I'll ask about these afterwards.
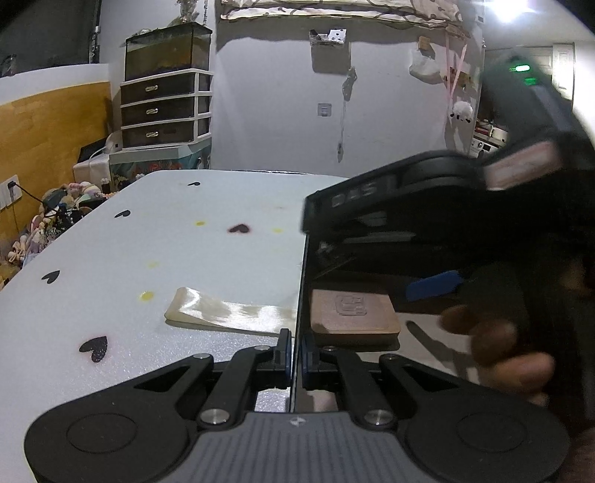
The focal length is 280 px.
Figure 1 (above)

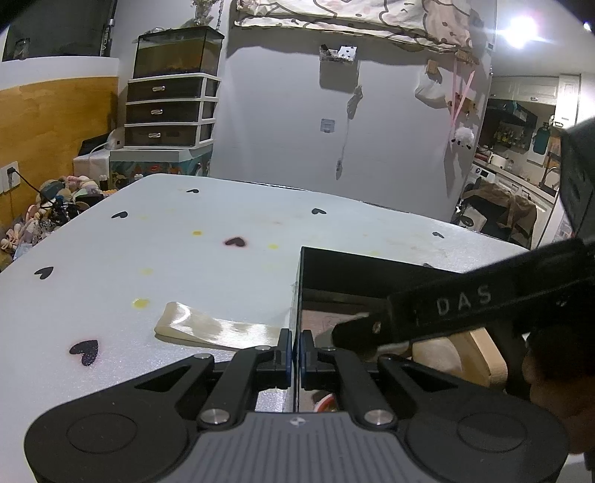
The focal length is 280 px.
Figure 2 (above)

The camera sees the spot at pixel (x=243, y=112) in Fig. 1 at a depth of 100.1 cm.
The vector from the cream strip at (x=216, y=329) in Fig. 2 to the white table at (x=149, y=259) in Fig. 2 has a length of 14.6 cm.
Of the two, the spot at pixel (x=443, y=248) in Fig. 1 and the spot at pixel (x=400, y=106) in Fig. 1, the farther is the spot at pixel (x=400, y=106) in Fig. 1.
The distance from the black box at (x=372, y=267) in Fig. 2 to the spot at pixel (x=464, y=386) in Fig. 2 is 18.9 cm.
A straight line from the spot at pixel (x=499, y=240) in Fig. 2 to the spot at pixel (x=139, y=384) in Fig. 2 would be 79.4 cm long.
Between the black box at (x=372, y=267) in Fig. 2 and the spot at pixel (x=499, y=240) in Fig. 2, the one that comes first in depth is the black box at (x=372, y=267) in Fig. 2.
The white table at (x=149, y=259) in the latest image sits 30.3 cm from the camera.
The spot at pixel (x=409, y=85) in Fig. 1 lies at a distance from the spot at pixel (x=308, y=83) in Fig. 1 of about 41.4 cm.
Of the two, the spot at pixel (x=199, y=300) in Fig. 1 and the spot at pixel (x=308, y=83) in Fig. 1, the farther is the spot at pixel (x=308, y=83) in Fig. 1.
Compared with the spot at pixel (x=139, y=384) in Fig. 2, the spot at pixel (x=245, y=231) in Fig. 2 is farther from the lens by 32.7 cm.
